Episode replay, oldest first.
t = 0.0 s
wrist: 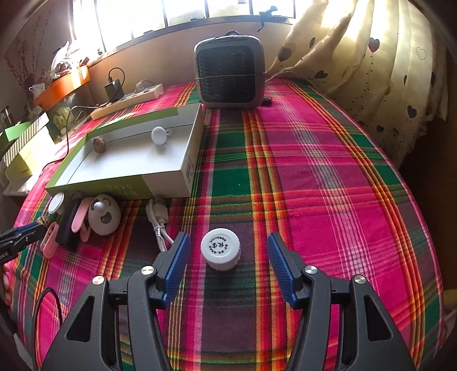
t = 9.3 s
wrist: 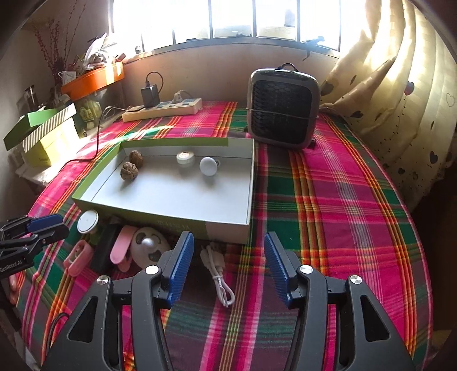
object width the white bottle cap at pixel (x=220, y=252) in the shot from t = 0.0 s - 2.7 centimeters
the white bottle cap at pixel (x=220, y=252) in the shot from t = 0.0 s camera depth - 11.1 centimeters
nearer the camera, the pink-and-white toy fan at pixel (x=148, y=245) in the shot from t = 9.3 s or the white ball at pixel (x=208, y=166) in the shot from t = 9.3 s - the pink-and-white toy fan
